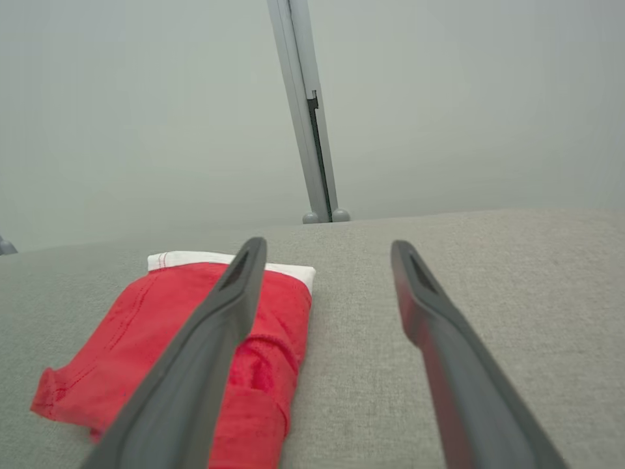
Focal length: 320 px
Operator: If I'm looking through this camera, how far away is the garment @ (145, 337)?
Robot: The camera is 8.6 inches from the garment @ (145, 337).
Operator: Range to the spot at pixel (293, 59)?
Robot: Looks like 22.6 inches.
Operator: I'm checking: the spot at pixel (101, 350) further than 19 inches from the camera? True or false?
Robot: False
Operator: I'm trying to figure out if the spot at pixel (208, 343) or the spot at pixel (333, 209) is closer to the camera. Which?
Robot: Should be the spot at pixel (208, 343).
